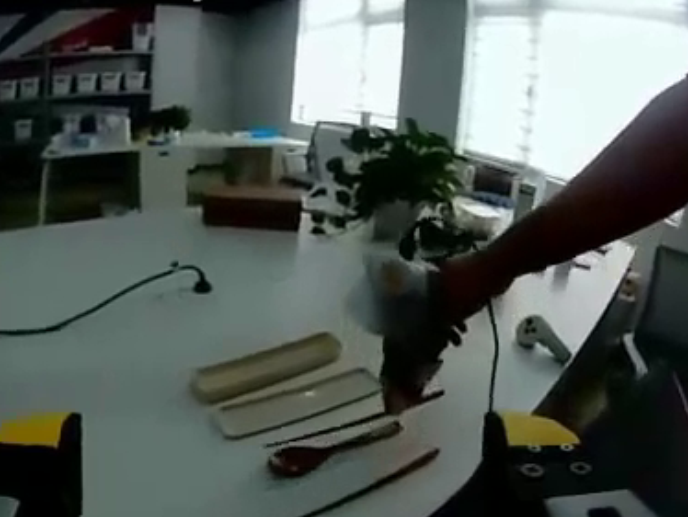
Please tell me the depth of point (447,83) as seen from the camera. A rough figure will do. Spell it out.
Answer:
Two hundred ninety centimetres
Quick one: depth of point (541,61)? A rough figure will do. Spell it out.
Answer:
Two hundred twenty-seven centimetres
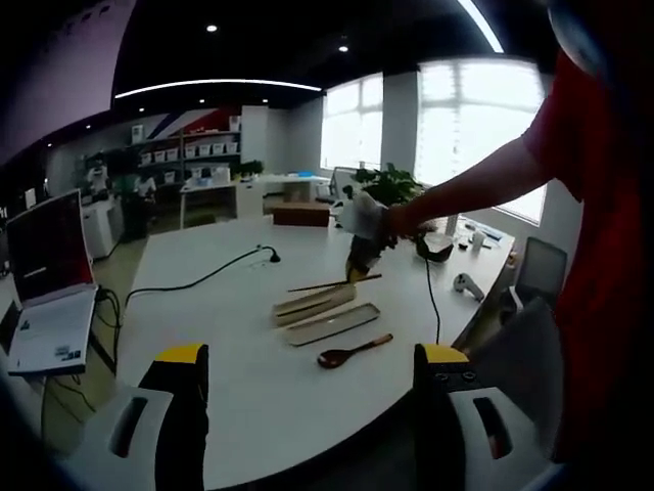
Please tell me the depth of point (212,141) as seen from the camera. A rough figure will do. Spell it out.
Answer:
Four hundred seventy-four centimetres
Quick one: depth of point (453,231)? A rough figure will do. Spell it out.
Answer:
One hundred sixteen centimetres
